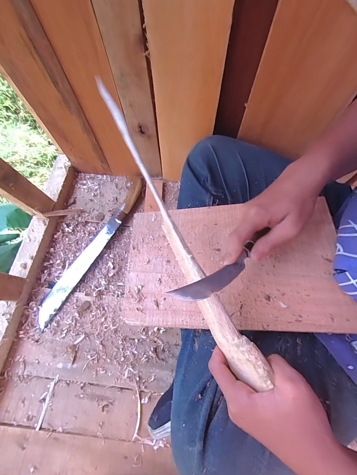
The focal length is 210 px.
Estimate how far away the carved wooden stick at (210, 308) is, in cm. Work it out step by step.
Opposite edges: (97, 85), (273, 387)
Physical span ≈ 42.7 cm
Span in pixels = √((273 − 97)² + (387 − 85)²) = 350 px
Depth = focal length × physical span / span in pixels = 210 × 42.7 / 350 = 25.6 cm
